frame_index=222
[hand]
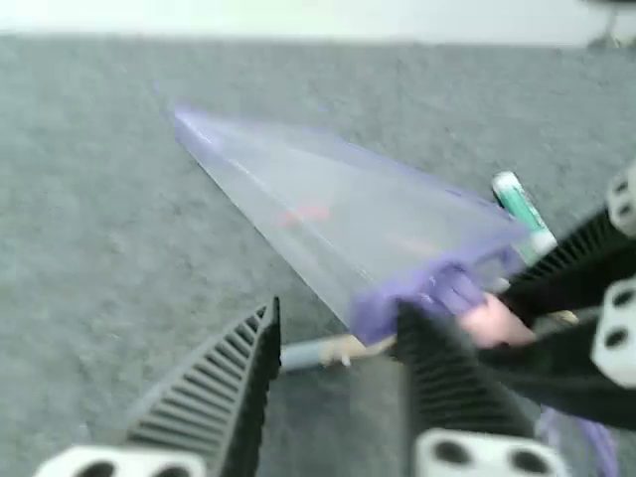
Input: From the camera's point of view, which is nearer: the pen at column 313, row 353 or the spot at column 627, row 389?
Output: The spot at column 627, row 389.
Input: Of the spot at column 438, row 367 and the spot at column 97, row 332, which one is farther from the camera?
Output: The spot at column 97, row 332.
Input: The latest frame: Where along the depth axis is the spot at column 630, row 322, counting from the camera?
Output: Approx. 10.6 cm.
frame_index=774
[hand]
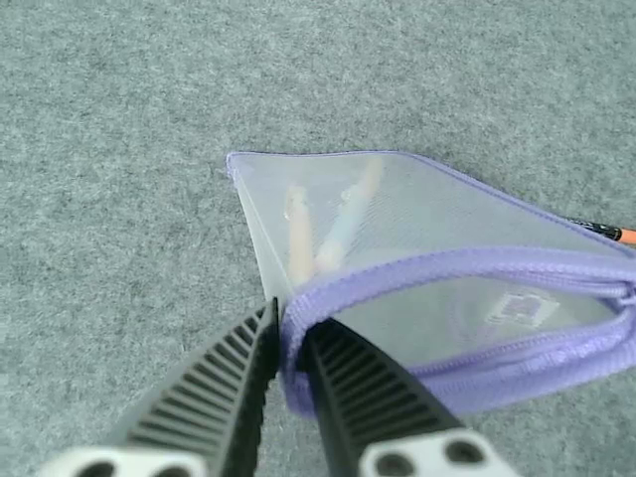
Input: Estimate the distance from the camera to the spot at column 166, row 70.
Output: Approx. 31.4 cm.
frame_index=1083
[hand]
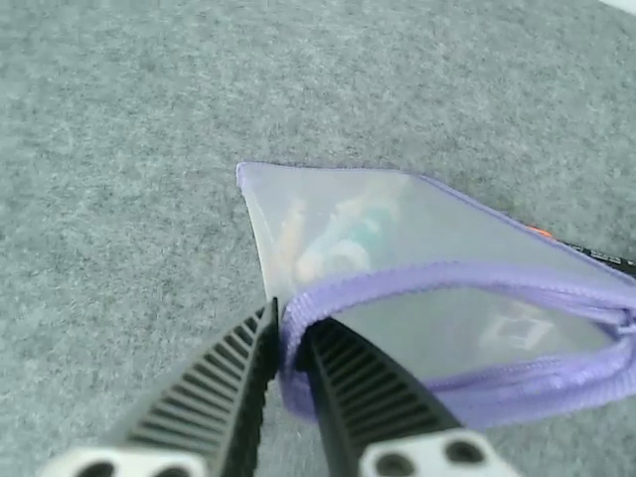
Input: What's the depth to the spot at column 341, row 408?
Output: Approx. 9.2 cm.
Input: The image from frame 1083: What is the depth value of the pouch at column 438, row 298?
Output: Approx. 28.4 cm.
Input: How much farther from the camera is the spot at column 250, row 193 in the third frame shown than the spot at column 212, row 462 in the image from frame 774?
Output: 22.5 cm.
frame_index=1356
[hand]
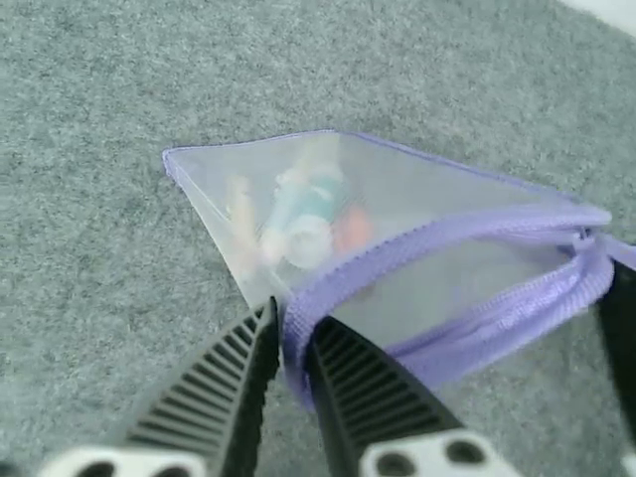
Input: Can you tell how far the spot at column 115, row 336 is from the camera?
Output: Approx. 26.7 cm.
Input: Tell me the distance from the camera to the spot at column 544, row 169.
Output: Approx. 36.6 cm.
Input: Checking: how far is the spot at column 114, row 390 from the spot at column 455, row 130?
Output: Approx. 29.8 cm.
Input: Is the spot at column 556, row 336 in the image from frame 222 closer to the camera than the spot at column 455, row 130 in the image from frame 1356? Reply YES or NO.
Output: YES.
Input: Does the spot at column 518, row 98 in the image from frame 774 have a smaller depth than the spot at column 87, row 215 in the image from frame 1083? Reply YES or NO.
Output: NO.
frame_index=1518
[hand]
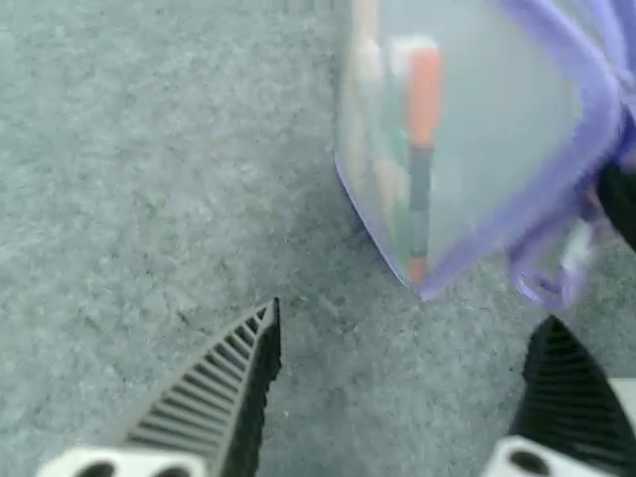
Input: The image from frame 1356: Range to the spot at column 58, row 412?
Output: Approx. 25.2 cm.
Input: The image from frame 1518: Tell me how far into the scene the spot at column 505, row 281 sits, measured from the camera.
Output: Approx. 31.0 cm.
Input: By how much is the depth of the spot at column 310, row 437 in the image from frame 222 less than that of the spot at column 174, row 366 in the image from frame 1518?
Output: 3.9 cm.
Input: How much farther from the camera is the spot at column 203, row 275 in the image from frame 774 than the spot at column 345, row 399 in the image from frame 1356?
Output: 19.6 cm.
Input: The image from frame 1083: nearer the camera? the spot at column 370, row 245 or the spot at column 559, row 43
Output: The spot at column 370, row 245.
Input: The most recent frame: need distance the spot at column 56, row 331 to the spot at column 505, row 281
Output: Approx. 29.4 cm.
